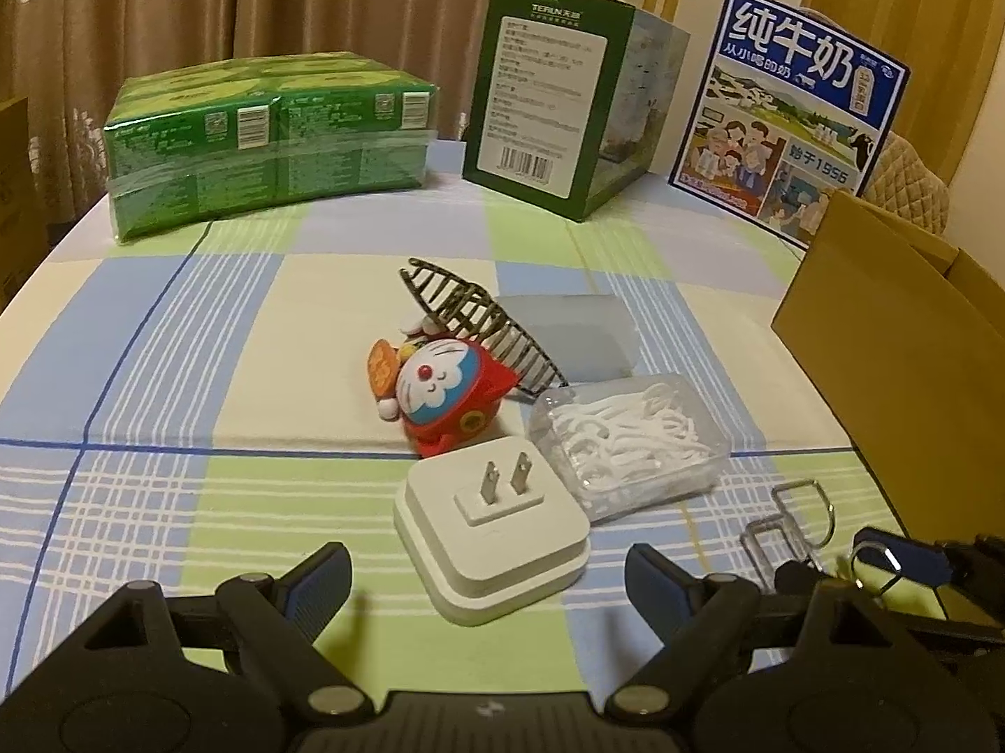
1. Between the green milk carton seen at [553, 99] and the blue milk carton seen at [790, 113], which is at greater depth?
blue milk carton
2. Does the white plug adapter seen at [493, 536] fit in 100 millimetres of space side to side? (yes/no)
Yes.
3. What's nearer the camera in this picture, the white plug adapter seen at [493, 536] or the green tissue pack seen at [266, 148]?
white plug adapter
